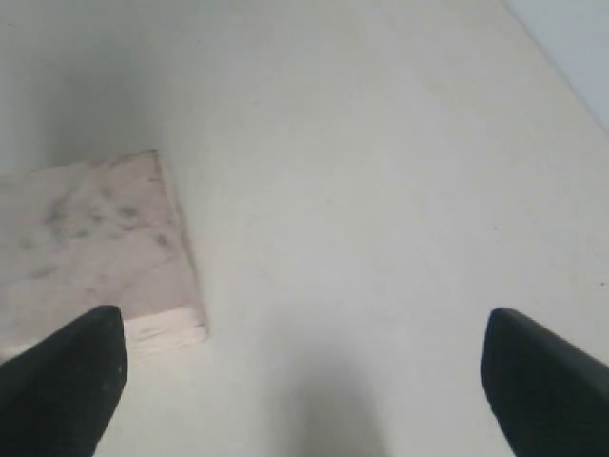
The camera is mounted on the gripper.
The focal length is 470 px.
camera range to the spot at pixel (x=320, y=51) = 13.6 inches
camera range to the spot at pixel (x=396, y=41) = 13.9 inches
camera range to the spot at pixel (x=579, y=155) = 12.8 inches
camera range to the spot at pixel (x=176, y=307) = 7.5 inches
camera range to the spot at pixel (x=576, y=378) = 3.3 inches
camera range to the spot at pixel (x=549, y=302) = 11.3 inches
